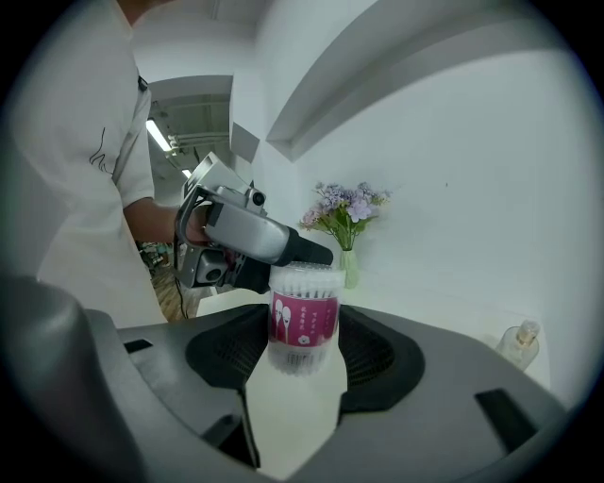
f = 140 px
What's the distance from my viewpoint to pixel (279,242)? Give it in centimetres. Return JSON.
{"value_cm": 7.6}
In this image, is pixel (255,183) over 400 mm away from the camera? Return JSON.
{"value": true}
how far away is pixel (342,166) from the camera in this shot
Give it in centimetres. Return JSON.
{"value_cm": 51.0}
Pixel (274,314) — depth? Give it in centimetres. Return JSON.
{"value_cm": 8.3}
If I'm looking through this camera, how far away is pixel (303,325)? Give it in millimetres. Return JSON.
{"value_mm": 76}
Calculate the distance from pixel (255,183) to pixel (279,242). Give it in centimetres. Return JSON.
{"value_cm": 113.8}
